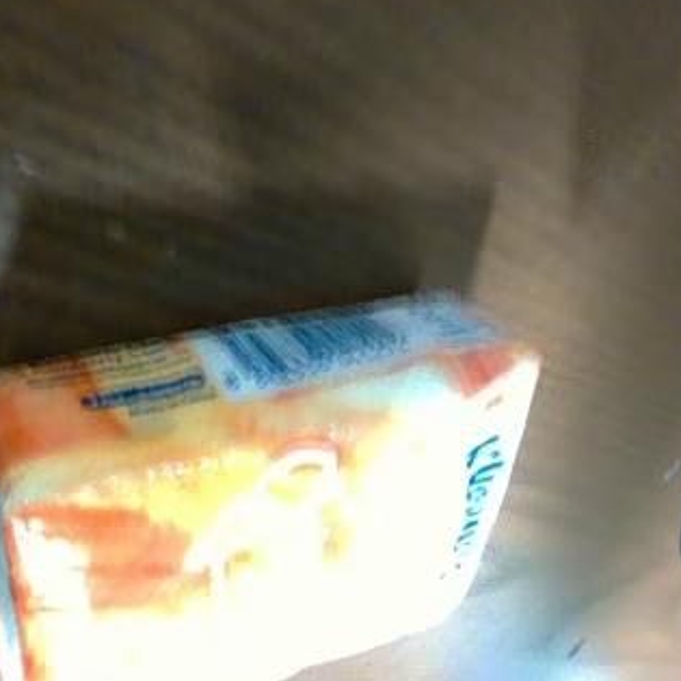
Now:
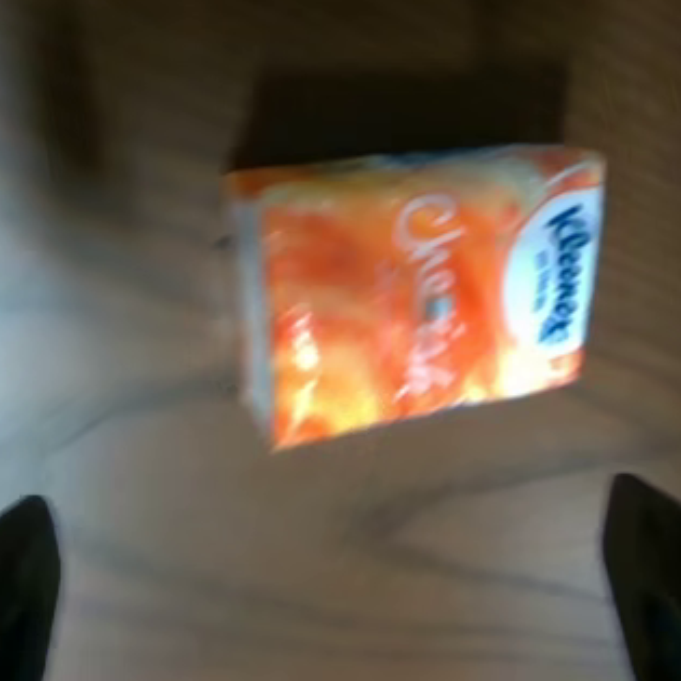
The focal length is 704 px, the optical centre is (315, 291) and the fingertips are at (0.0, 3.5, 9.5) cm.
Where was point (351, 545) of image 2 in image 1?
out of view
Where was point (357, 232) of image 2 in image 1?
[183, 522]
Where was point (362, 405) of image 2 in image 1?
out of view
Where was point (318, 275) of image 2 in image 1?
[117, 596]
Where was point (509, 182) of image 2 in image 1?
[415, 411]
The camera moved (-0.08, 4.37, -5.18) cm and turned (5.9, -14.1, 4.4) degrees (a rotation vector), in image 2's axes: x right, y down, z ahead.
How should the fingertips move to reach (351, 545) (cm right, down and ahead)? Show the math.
Same point in image 1: out of view, so can't triangulate
Estimated depth ≈ 19.4 cm
Right of the camera = (x − centre x) × depth ÷ focal length = (351 − 315) × 19.4 ÷ 704 = 1.0 cm
Down from the camera = (y − centre y) × depth ÷ focal length = (545 − 291) × 19.4 ÷ 704 = 7.0 cm
Offset = (right, down, depth) − fingertips = (1.0, 7.0, 19.4) − (0.0, 3.5, 9.5) = (1.0, 3.5, 9.9) cm
If I closed now, would that point be between the fingertips? no
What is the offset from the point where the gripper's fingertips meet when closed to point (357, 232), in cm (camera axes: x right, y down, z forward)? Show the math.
Same point in image 1: (183, 522)
Lens distortion: small
With the camera's turn undone = (183, 522) rotated by (-5.9, 14.1, -4.4) degrees = (377, 605)
Disparity in y = 605 − 232 = 373 px
Pixels from centre = 605 − 291 = 314 px
Depth = (focal length × move down − pixels from centre × move ahead) ÷ disparity = (704 × 4.37 − 314 × (-5.18)) ÷ 373 = (3076.48 − (-1626.52)) ÷ 373 = 4703 ÷ 373 = 12.6 cm
Right of the camera = (x − centre x) × depth ÷ focal length = (357 − 315) × 12.6 ÷ 704 = 0.8 cm
Down from the camera = (y − centre y) × depth ÷ focal length = (232 − 291) × 12.6 ÷ 704 = -1.1 cm
Offset = (right, down, depth) − fingertips = (0.8, -1.1, 12.6) − (0.0, 3.5, 9.5) = (0.8, -4.6, 3.1) cm
If I closed now, would that point be between the fingertips? no
